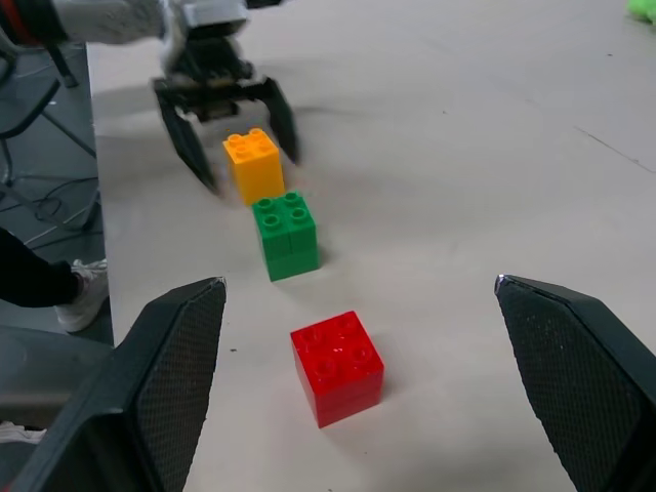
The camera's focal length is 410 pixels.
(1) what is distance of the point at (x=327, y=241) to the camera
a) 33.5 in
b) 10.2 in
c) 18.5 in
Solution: b
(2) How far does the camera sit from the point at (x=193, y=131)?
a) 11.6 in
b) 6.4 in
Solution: a
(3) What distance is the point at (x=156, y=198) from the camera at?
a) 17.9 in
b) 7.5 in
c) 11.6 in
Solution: c
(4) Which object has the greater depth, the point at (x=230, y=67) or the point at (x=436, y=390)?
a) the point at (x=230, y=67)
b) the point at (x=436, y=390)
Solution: a
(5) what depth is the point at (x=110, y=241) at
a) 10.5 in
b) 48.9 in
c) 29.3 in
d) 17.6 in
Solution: a
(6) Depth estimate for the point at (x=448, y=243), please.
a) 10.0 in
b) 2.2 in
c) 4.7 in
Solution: a
